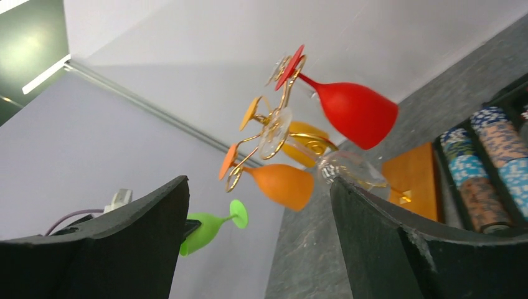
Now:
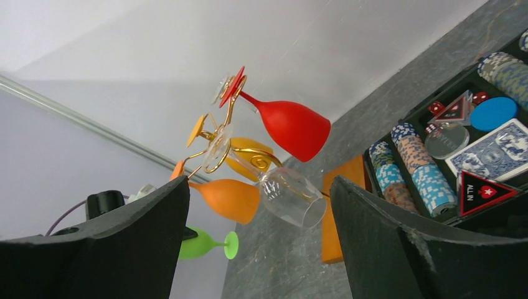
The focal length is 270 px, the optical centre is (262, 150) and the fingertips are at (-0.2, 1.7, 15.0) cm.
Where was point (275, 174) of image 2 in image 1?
[334, 159]
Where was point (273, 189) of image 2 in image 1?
[332, 174]
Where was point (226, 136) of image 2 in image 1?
[283, 120]
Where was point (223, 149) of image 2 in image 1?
[281, 134]
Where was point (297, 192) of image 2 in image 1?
[358, 178]
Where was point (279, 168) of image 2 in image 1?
[338, 152]
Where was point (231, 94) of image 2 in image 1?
[288, 76]
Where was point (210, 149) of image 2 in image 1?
[266, 133]
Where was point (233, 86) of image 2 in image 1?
[291, 67]
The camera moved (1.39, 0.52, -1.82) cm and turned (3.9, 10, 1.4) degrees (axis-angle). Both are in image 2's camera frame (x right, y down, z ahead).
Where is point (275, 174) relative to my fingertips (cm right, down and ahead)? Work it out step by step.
Match in image 1: (334, 159)
Lens distortion: small
With the camera's turn undone = (334, 159) rotated by (-3.9, -10, -1.4) degrees = (286, 176)
Parallax in x = 286 - 275 = 11 px
Pixels from centre = 286 - 262 = 24 px
Depth = (focal length × move right - pixels from centre × move ahead) / parallax = (270 × 1.39 - 24 × (-1.82)) / 11 = (375.3 - (-43.68)) / 11 = 418.98 / 11 = 38.1 cm
Right of the camera = (x - centre x) × depth / focal length = (275 - 262) × 38.1 / 270 = 1.8 cm
Down from the camera = (y - centre y) × depth / focal length = (174 - 150) × 38.1 / 270 = 3.4 cm
Offset = (right, down, depth) - fingertips = (1.8, 3.4, 38.1) - (-0.2, 1.7, 15.0) = (2.0, 1.7, 23.1) cm
Is that point where the fingertips would close? no
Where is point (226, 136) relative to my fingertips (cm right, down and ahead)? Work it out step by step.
Match in image 1: (283, 120)
Lens distortion: small
With the camera's turn undone = (283, 120) rotated by (-3.9, -10, -1.4) degrees = (235, 139)
Parallax in x = 235 - 226 = 9 px, too small to triangulate
Depth ≈ 34.9 cm
Right of the camera = (x - centre x) × depth / focal length = (226 - 262) × 34.9 / 270 = -4.7 cm
Down from the camera = (y - centre y) × depth / focal length = (136 - 150) × 34.9 / 270 = -1.8 cm
Offset = (right, down, depth) - fingertips = (-4.7, -1.8, 34.9) - (-0.2, 1.7, 15.0) = (-4.5, -3.5, 19.9) cm
Is that point where the fingertips would close? no
